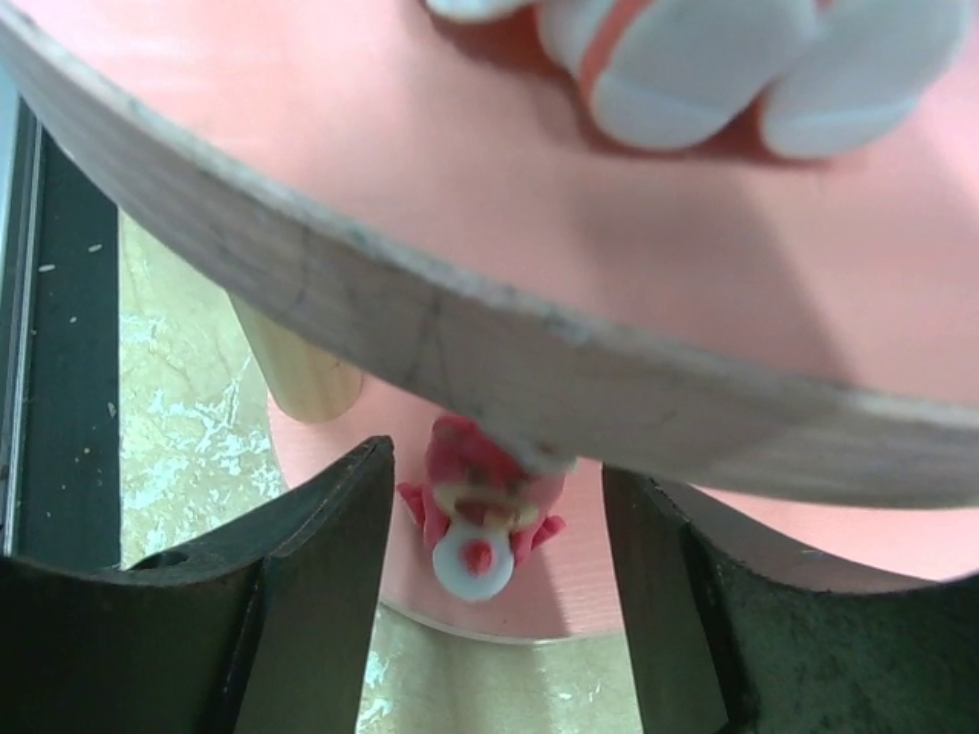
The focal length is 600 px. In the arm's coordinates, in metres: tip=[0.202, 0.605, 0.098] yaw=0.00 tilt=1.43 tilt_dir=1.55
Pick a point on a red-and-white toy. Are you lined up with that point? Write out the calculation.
Red-and-white toy: pixel (478, 528)
Where the gripper would land if lowered straight down: (496, 448)
Offset right in the picture: about -0.003 m
Offset up in the picture: about -0.015 m
Picture right, in the arm's axes = (cos(yaw), sin(yaw)) = (cos(0.00), sin(0.00)) = (1.000, 0.000)
Picture up, in the arm's axes = (-sin(yaw), cos(yaw)) = (0.000, 1.000)
Move = offset right * picture right + offset up * picture up = -0.003 * (1.000, 0.000) + (-0.015) * (0.000, 1.000) = (-0.003, -0.015) m
Goal = tip + move = (0.202, 0.605) + (-0.003, -0.015) = (0.199, 0.590) m
Length of the move = sqrt((-0.003)^2 + (-0.015)^2) = 0.015 m
Lined up (within 0.02 m)? 0.015 < 0.02, so yes
